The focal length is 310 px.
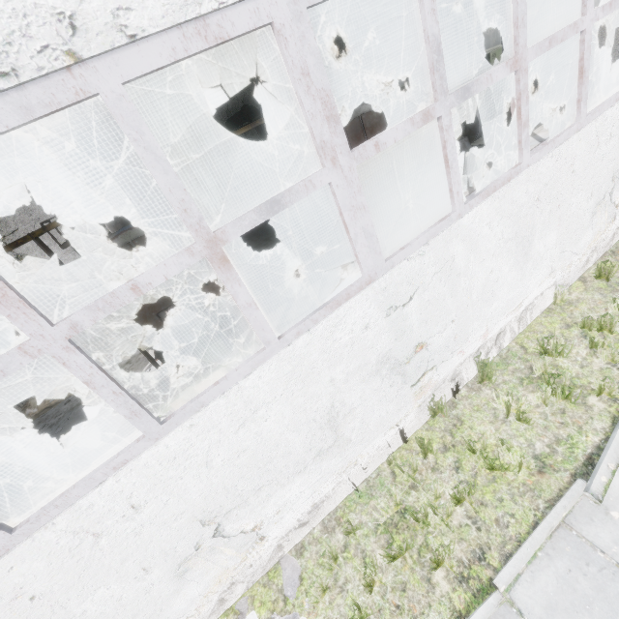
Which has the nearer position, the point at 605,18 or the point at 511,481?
the point at 511,481

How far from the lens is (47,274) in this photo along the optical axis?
16438mm

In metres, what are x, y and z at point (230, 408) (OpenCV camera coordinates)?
(-0.77, 0.97, 3.01)

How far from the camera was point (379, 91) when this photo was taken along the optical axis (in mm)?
22312

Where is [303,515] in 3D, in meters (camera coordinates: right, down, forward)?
(-0.08, 2.70, 4.06)

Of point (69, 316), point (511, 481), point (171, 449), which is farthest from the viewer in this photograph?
point (511, 481)

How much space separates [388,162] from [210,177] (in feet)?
40.1

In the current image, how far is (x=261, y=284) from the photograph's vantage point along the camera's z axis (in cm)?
992

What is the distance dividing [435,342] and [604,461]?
215cm

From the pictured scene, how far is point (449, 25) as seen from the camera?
9789 mm

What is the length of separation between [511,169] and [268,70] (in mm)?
19738

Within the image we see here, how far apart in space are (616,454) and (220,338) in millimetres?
7560

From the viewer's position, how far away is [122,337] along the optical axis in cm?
841

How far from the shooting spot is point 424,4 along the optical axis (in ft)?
8.95

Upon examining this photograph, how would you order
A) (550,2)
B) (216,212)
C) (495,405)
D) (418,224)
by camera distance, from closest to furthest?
1. (495,405)
2. (418,224)
3. (216,212)
4. (550,2)

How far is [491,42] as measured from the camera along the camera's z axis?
24984 mm

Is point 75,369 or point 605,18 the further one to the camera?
point 605,18

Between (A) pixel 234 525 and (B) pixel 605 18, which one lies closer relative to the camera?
(A) pixel 234 525

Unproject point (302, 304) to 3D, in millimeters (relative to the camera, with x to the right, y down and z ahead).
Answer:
(-210, -154, 8961)

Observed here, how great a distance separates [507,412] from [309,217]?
11.6 m

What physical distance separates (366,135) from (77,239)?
9.52 m

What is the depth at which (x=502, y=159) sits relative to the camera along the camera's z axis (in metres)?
11.5

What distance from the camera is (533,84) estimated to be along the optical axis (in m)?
13.4
